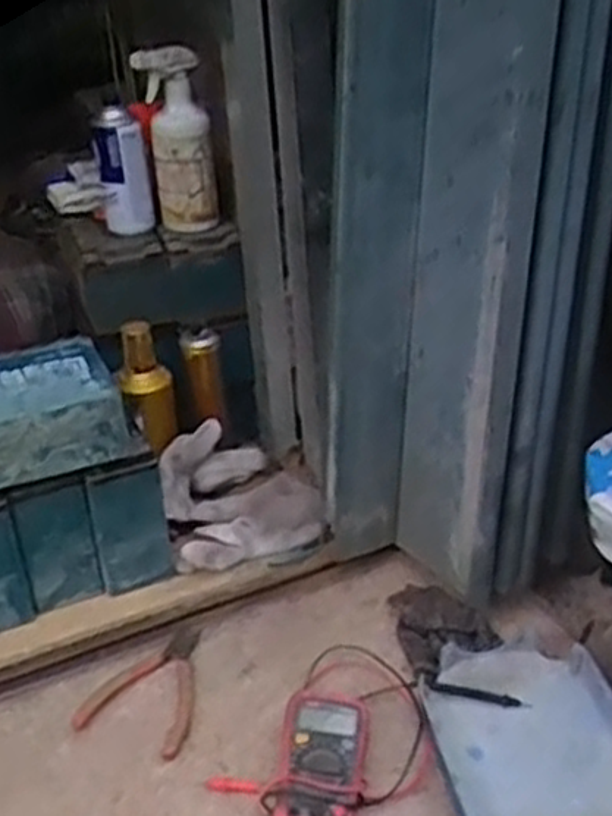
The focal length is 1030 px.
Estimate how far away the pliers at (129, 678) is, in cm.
102.0
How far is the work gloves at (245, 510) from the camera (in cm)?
122.1
